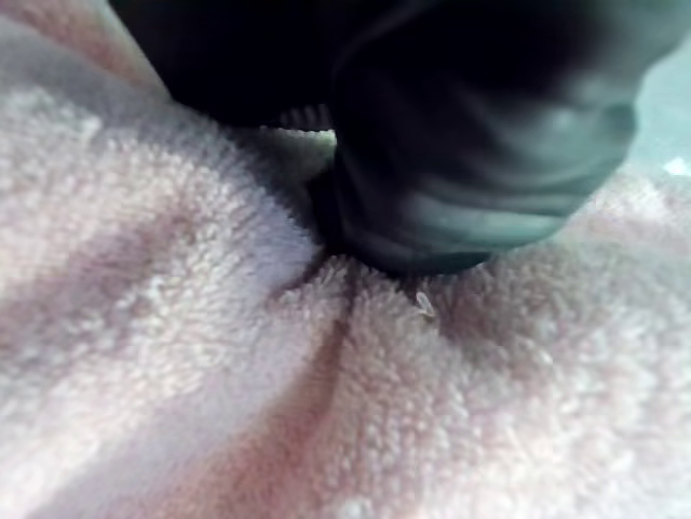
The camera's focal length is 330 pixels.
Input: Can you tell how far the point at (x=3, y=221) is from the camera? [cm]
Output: 7.4 cm
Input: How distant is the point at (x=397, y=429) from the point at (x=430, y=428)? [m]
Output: 0.008 m
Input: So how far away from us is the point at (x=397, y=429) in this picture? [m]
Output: 0.077 m
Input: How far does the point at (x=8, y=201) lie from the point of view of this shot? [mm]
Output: 75 mm
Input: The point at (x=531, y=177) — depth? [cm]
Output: 7.0 cm
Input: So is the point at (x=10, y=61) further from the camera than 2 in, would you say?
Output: Yep
